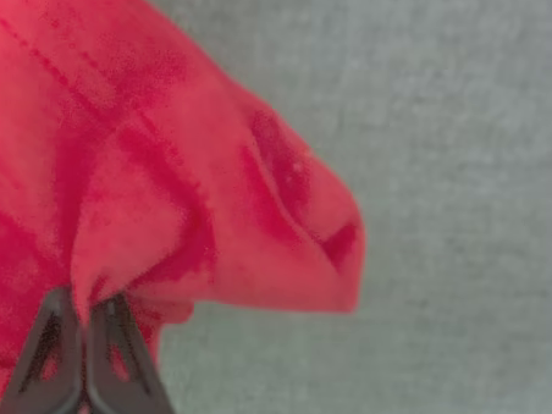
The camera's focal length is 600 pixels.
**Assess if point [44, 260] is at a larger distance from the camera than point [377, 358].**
no

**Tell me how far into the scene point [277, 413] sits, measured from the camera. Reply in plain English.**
I'd estimate 0.147 meters.

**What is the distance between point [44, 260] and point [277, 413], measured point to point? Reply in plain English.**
About 0.068 meters, straight-line.

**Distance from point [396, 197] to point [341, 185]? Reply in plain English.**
Estimated: 0.018 meters.

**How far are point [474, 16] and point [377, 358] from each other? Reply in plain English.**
My estimate is 0.075 meters.

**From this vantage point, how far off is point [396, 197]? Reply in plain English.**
Depth: 0.144 meters.

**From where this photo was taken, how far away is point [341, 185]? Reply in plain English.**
I'd say 0.131 meters.

